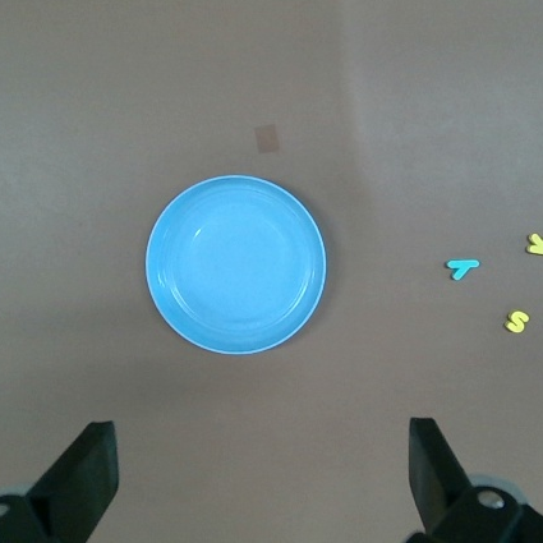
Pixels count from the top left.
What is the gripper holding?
nothing
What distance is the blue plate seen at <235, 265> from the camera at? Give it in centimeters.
56.4 centimeters
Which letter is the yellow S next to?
the blue Y
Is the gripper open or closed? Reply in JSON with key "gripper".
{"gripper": "open"}
